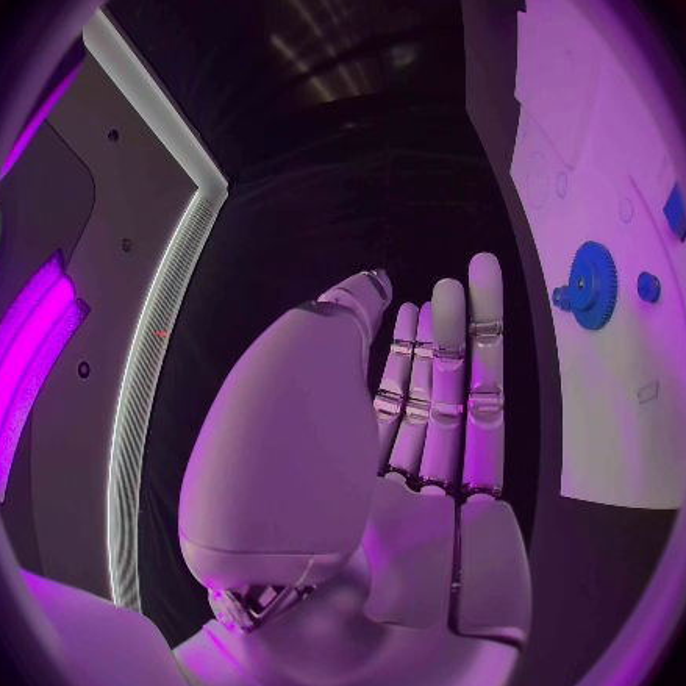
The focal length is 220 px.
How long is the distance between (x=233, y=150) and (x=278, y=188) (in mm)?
566

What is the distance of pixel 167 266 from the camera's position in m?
1.156

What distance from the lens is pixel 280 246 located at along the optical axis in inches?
40.08

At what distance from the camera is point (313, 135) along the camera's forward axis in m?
1.196

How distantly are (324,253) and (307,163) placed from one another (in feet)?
2.187

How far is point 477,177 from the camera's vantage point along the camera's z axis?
30.73 inches

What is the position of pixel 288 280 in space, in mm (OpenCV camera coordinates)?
(-245, -225, 932)

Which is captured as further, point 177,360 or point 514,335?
point 177,360

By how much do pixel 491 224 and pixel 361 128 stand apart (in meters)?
0.950

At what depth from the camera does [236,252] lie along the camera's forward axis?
44.85 inches

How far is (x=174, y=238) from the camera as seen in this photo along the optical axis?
3.843ft

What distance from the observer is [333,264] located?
34.40 inches

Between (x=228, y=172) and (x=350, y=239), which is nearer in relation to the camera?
(x=350, y=239)

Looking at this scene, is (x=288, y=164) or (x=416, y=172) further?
(x=288, y=164)

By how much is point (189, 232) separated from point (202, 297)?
512 mm

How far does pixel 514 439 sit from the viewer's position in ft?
1.520

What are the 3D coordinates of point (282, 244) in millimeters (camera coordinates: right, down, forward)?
(-306, -398, 1016)

